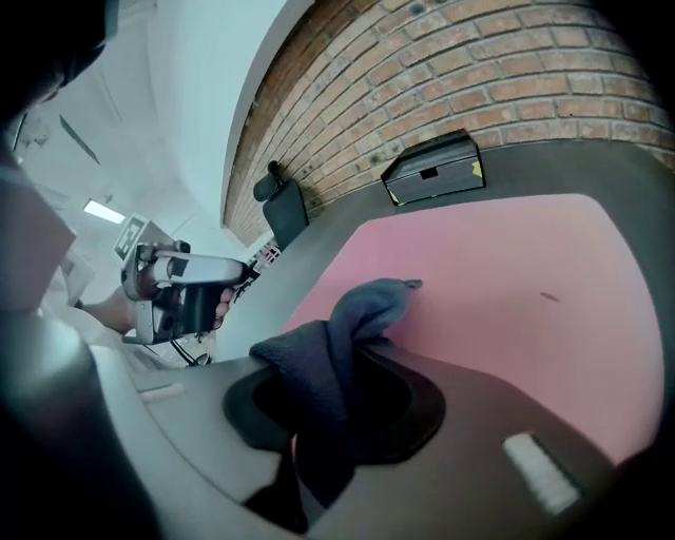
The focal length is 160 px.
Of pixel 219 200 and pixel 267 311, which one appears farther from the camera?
pixel 219 200

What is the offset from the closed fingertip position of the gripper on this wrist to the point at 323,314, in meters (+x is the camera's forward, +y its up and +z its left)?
(0.122, -0.022, 0.015)

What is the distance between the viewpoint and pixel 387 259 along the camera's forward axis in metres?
0.236

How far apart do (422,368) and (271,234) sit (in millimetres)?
1535

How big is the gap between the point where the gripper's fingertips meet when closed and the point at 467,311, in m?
0.125

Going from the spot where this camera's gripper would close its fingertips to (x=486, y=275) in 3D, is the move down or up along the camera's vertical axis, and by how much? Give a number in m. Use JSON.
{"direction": "up", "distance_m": 0.041}

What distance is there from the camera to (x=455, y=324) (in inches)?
4.68

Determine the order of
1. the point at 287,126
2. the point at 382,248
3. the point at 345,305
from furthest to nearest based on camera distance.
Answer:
the point at 287,126, the point at 382,248, the point at 345,305

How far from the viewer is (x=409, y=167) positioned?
12.92 inches

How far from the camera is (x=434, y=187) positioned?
10.75 inches

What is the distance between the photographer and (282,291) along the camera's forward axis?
1.201 ft

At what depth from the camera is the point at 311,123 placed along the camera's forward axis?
55.0 cm

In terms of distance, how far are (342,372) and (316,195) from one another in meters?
0.940

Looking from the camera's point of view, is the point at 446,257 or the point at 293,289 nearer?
the point at 446,257

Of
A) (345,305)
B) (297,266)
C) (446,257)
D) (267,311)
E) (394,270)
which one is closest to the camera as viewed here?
(345,305)

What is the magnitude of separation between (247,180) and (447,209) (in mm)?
1532

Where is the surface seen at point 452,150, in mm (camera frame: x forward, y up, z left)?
(264, 253, -254)

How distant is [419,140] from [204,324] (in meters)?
0.677

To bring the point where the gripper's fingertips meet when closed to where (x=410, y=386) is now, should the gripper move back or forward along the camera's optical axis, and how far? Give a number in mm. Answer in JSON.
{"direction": "back", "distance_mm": 51}

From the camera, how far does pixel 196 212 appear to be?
112.71 inches

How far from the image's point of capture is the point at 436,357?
110 millimetres

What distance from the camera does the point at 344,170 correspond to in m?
0.661

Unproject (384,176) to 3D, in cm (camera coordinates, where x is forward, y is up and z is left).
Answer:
(32.7, 19.7, -10.4)

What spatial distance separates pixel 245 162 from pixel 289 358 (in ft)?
4.726

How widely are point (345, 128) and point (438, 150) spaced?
0.378 metres

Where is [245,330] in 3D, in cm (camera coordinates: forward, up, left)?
(33.6, -16.0, 22.3)
